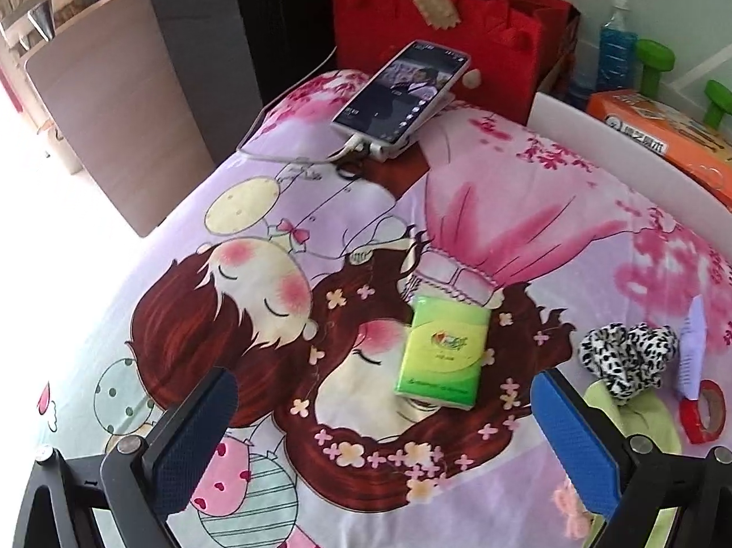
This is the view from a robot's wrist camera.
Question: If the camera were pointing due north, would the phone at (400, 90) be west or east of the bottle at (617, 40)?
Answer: west

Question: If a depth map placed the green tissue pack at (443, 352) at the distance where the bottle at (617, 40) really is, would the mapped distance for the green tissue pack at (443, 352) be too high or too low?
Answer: too high

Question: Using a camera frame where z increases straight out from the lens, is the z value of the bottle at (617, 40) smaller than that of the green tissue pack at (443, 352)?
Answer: no

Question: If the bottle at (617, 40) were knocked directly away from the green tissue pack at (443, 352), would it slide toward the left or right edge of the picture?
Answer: right

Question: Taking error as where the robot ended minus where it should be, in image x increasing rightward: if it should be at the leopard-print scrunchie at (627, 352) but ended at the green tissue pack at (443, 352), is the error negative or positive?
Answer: negative

